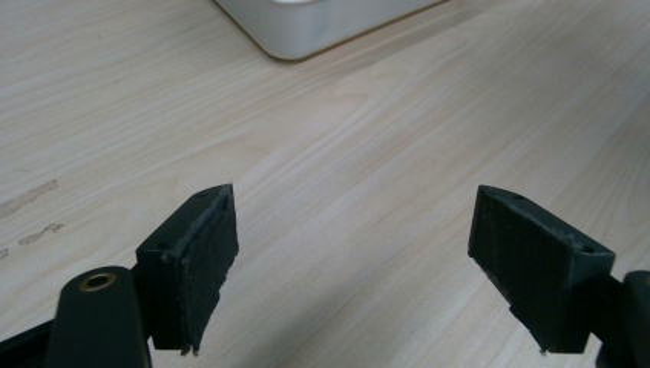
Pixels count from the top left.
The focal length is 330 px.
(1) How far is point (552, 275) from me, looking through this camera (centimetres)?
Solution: 7.0
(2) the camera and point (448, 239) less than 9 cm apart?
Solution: nope
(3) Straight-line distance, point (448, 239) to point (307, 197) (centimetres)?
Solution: 8.0
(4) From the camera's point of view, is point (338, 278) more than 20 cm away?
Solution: nope
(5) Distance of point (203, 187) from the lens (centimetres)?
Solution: 18.3
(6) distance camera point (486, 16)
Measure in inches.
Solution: 11.6
